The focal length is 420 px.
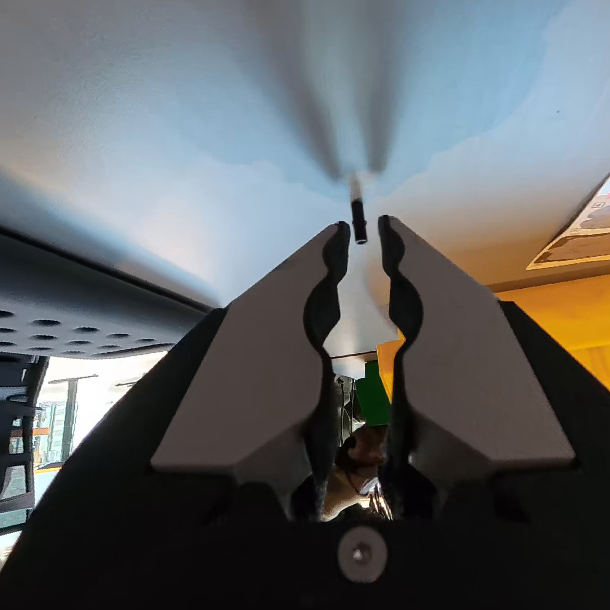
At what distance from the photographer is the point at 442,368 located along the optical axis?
0.078 metres

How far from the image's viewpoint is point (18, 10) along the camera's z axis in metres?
0.079

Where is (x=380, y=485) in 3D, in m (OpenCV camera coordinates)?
(0.126, 0.269, 0.658)

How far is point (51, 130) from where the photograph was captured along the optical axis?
0.362 ft

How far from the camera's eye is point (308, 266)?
11.0 centimetres

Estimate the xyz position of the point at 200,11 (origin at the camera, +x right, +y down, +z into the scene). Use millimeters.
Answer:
(-19, -56, 77)

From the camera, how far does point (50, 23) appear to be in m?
0.081

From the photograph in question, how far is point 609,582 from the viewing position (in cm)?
4.6

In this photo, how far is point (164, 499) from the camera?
67mm

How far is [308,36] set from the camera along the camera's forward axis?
0.270 ft

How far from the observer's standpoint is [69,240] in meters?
0.173

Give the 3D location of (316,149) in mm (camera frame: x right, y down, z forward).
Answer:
(5, -47, 121)

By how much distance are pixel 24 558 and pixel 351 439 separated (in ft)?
2.580
